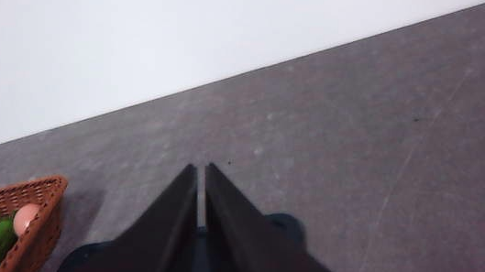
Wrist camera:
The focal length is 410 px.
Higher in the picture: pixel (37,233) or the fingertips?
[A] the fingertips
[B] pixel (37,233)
A
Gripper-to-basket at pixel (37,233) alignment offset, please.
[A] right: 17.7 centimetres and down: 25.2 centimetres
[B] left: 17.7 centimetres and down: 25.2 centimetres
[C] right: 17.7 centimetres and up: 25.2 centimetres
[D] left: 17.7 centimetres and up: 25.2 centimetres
B
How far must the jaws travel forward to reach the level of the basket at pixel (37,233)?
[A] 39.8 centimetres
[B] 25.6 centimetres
B
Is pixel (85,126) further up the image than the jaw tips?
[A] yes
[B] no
A
